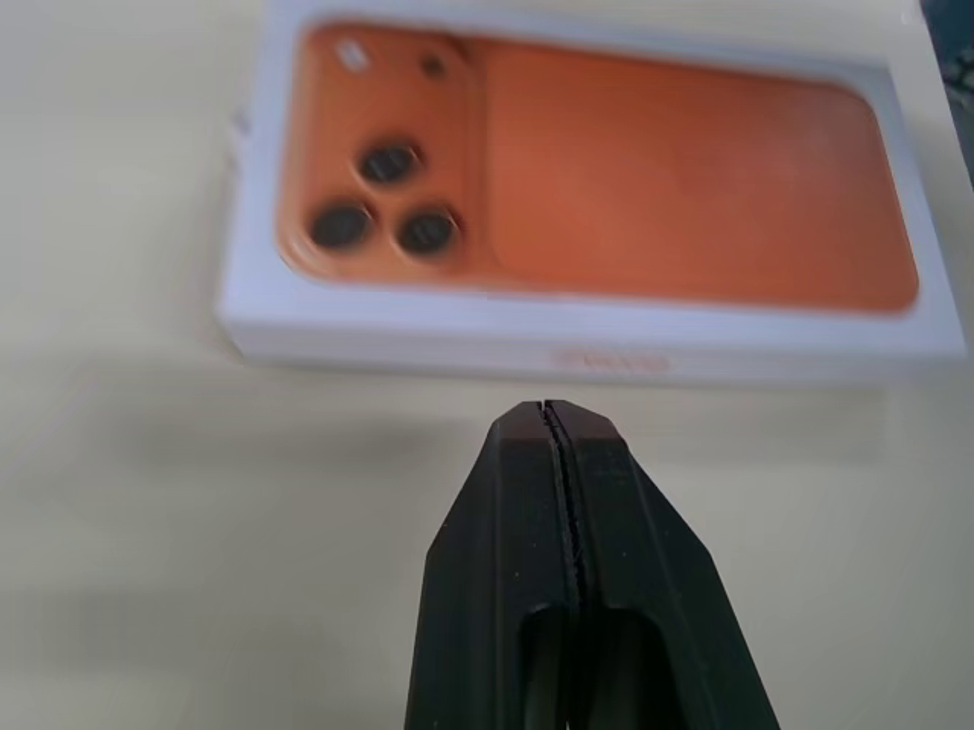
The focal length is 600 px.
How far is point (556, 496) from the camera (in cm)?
6.8
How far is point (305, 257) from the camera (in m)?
0.13
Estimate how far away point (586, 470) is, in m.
0.07
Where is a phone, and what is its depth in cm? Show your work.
Position in the image: (454, 160)
Edges: (287, 148), (893, 185)
Size in the image = √((893 - 287)² + (185 - 148)²) = 607 px
True size ≈ 15.2 cm
Depth = focal length · true size / size in the image = 600 · 15.2 / 607 = 15.0 cm
